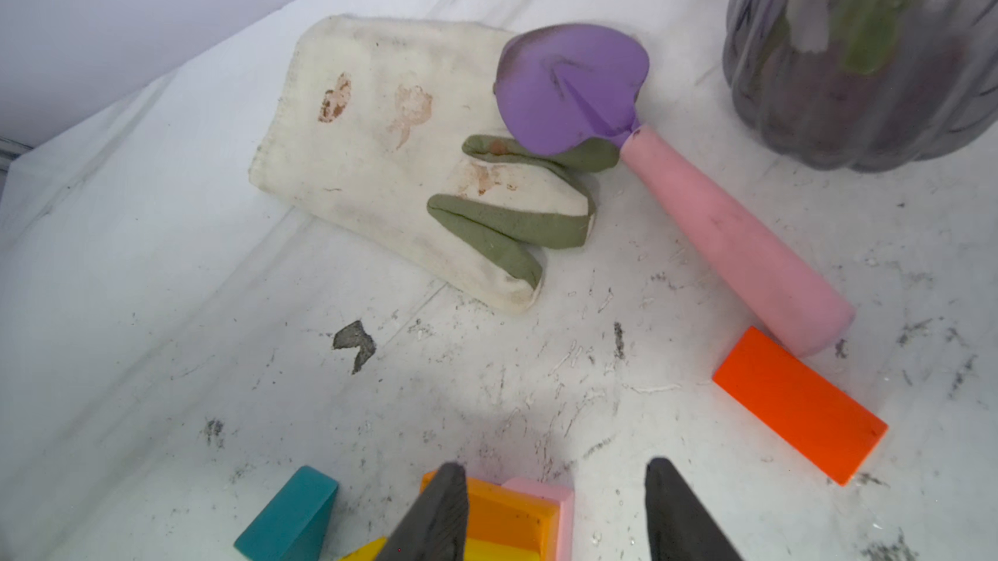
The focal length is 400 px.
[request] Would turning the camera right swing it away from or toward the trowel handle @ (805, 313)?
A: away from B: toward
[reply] B: toward
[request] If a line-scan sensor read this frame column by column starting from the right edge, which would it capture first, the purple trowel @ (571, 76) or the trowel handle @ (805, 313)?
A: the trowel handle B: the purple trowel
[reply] A: the trowel handle
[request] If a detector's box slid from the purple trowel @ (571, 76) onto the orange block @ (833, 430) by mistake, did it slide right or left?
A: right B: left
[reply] A: right
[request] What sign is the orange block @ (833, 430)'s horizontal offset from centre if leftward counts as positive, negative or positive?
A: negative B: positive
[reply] A: negative
